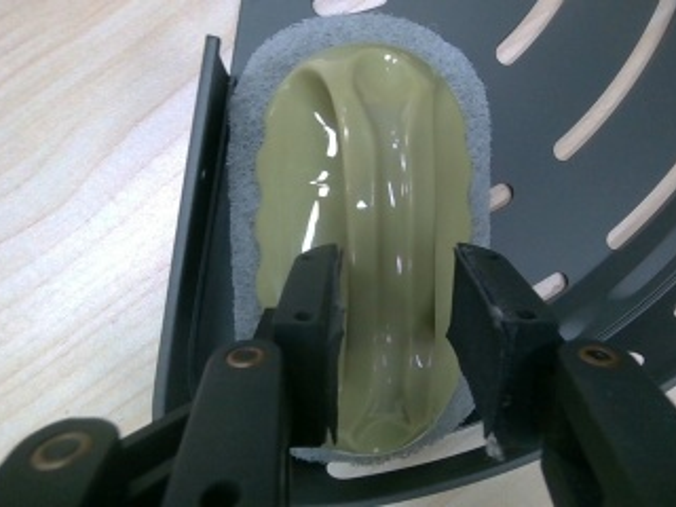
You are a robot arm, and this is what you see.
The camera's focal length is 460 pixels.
Q: At what distance from the camera does the dark slotted corner tray at (x=645, y=136) appear? Round it. Don't use digits.
A: seventeen centimetres
Q: which of point (x=592, y=51) and point (x=385, y=484) does the camera see from farther away
A: point (x=592, y=51)
Q: Under 30 centimetres from the camera, point (x=74, y=70)?
A: yes
Q: For the log: distance between the dark slotted corner tray at (x=645, y=136) and point (x=148, y=286)? Round it. Don't use digits.
A: nineteen centimetres
Q: Where along the depth axis is point (x=85, y=256), counting from the camera? Round it. Don't use digits.
A: fifteen centimetres
Q: please estimate depth for point (x=660, y=165)
Round it. Don't use digits.
A: seventeen centimetres
Q: Compute the depth of point (x=148, y=286) in camera coordinates. Round it. Don't use digits.
A: sixteen centimetres
Q: Based on this photo, what's the distance between point (x=117, y=201) and point (x=74, y=70)? Round it. Don't use digits.
A: four centimetres
